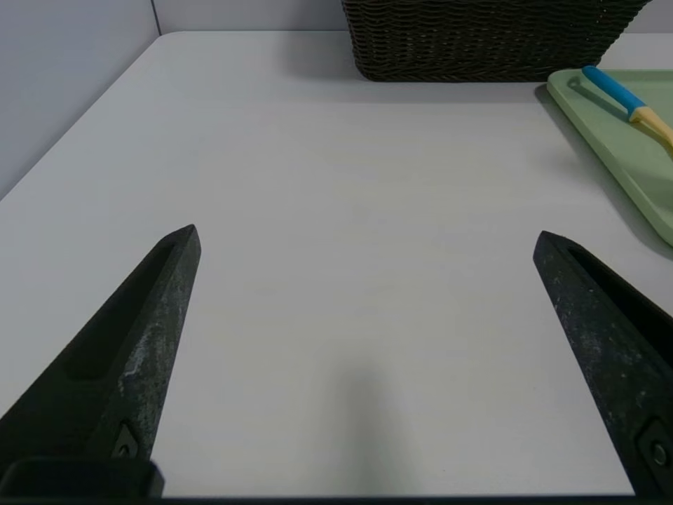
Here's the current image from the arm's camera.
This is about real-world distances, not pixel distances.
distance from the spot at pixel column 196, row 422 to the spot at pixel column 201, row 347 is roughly 39 mm
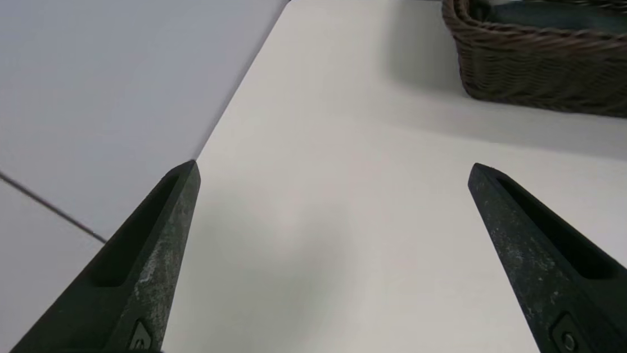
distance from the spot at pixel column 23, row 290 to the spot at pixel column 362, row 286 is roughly 227 mm
